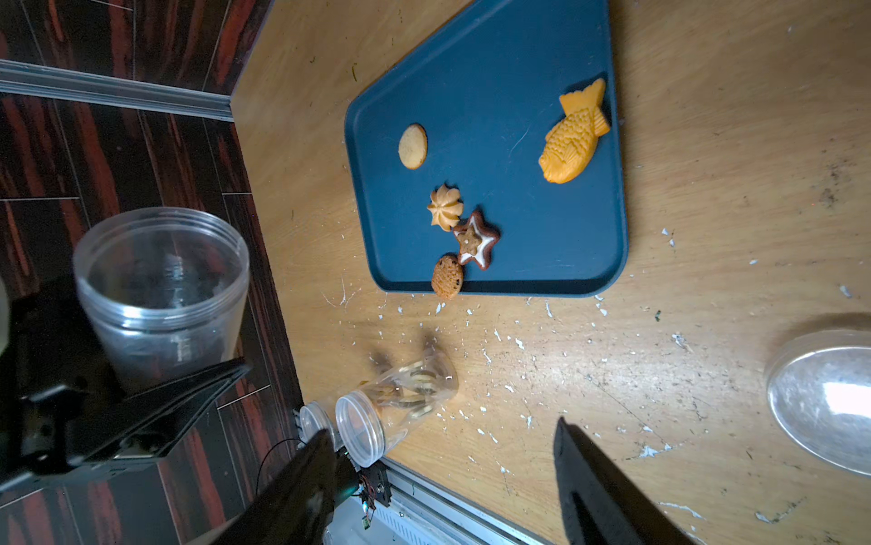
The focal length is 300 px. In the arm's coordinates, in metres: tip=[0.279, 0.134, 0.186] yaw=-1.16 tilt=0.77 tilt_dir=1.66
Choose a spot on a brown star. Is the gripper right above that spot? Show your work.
Brown star: at (475, 240)
Spot straight below the gripper: (610, 298)
Offset right in the picture ≈ -0.107 m
Offset up in the picture ≈ 0.030 m
Picture right, in the arm's axes = (cos(yaw), sin(yaw)) = (cos(-1.16), sin(-1.16)) = (0.399, -0.917)
Picture up, in the arm's axes = (-sin(yaw), cos(yaw)) = (0.917, 0.399)
Move = offset right × picture right + offset up × picture up = -0.107 × (0.399, -0.917) + 0.030 × (0.917, 0.399) = (-0.015, 0.110) m
Target = tip + move = (0.279, 0.134) + (-0.015, 0.110) = (0.264, 0.244) m
Length of the move = √((-0.015)² + 0.110²) = 0.111 m
Lined up (within 0.02 m)? 0.111 ≥ 0.02, so no
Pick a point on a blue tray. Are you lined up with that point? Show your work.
Blue tray: at (519, 71)
Spot straight below the gripper: (610, 298)
Offset right in the picture ≈ -0.081 m
Offset up in the picture ≈ 0.155 m
Picture right, in the arm's axes = (cos(yaw), sin(yaw)) = (cos(-1.16), sin(-1.16)) = (0.399, -0.917)
Picture up, in the arm's axes = (-sin(yaw), cos(yaw)) = (0.917, 0.399)
Move = offset right × picture right + offset up × picture up = -0.081 × (0.399, -0.917) + 0.155 × (0.917, 0.399) = (0.110, 0.136) m
Target = tip + move = (0.279, 0.134) + (0.110, 0.136) = (0.389, 0.270) m
Length of the move = √(0.110² + 0.136²) = 0.175 m
Lined up (within 0.02 m)? 0.175 ≥ 0.02, so no
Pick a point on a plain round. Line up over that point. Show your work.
Plain round: at (413, 146)
Spot straight below the gripper: (610, 298)
Offset right in the picture ≈ -0.198 m
Offset up in the picture ≈ 0.112 m
Picture right, in the arm's axes = (cos(yaw), sin(yaw)) = (cos(-1.16), sin(-1.16)) = (0.399, -0.917)
Picture up, in the arm's axes = (-sin(yaw), cos(yaw)) = (0.917, 0.399)
Move = offset right × picture right + offset up × picture up = -0.198 × (0.399, -0.917) + 0.112 × (0.917, 0.399) = (0.024, 0.226) m
Target = tip + move = (0.279, 0.134) + (0.024, 0.226) = (0.303, 0.360) m
Length of the move = √(0.024² + 0.226²) = 0.227 m
Already lined up (within 0.02 m)? 0.227 ≥ 0.02, so no
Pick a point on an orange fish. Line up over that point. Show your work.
Orange fish: at (573, 135)
Spot straight below the gripper: (610, 298)
Offset right in the picture ≈ -0.030 m
Offset up in the picture ≈ 0.106 m
Picture right, in the arm's axes = (cos(yaw), sin(yaw)) = (cos(-1.16), sin(-1.16)) = (0.399, -0.917)
Picture up, in the arm's axes = (-sin(yaw), cos(yaw)) = (0.917, 0.399)
Move = offset right × picture right + offset up × picture up = -0.030 × (0.399, -0.917) + 0.106 × (0.917, 0.399) = (0.085, 0.070) m
Target = tip + move = (0.279, 0.134) + (0.085, 0.070) = (0.364, 0.204) m
Length of the move = √(0.085² + 0.070²) = 0.110 m
Already lined up (within 0.02 m)? 0.110 ≥ 0.02, so no
